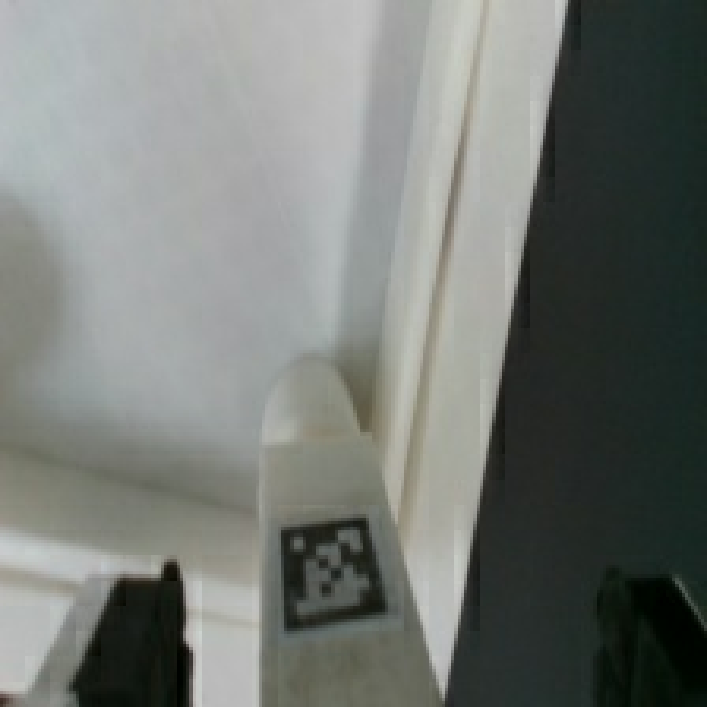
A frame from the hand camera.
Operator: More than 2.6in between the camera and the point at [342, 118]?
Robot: yes
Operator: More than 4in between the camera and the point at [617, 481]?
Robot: yes
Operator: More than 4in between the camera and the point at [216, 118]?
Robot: yes
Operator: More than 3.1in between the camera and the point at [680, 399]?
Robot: yes
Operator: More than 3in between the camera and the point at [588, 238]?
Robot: yes
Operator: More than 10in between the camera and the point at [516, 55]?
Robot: no
